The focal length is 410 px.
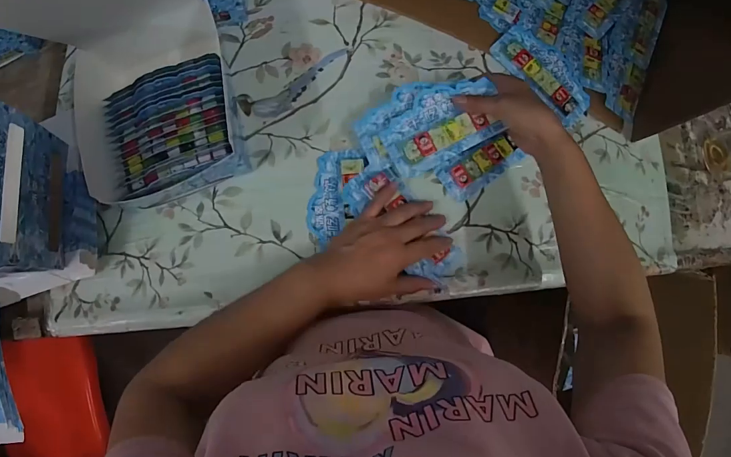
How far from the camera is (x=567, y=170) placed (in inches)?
14.17

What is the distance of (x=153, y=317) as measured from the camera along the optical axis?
42.3 cm

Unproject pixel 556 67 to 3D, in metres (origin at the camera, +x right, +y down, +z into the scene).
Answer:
(0.255, -0.227, 0.486)

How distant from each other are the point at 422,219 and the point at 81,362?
68.5 cm

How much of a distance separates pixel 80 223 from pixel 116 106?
14.0 cm

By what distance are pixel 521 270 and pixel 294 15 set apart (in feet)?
1.409

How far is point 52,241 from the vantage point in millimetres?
354

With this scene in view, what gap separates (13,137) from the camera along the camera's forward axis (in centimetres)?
28.0

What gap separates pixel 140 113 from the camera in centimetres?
38.8

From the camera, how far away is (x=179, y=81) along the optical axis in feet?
1.327

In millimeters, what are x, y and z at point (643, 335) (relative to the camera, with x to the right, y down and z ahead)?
(249, 84, 296)

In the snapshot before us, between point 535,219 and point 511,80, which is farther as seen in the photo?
point 535,219

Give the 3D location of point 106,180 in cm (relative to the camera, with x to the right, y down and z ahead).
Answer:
(-29.2, -6.5, 40.1)

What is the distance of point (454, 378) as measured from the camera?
0.826ft

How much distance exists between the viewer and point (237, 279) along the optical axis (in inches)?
17.62

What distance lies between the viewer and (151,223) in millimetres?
450

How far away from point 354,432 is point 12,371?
2.735ft

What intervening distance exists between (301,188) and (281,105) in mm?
106

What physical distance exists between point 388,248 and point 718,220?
58.0cm
